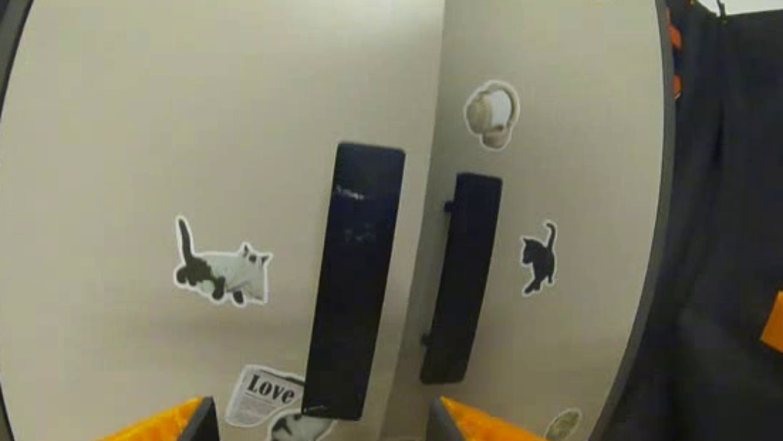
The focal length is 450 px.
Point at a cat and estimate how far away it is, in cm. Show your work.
Location: (222, 268)
Edge pixels: (178, 252), (269, 289)
Size in pixels = √((269 - 178)² + (289 - 252)²) = 98 px
True size ≈ 4.4 cm
Distance from the camera = focal length · true size / size in pixels = 450 · 4.4 / 98 = 20.2 cm
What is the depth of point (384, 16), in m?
0.190
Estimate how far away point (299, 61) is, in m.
0.188
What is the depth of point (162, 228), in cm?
18.7
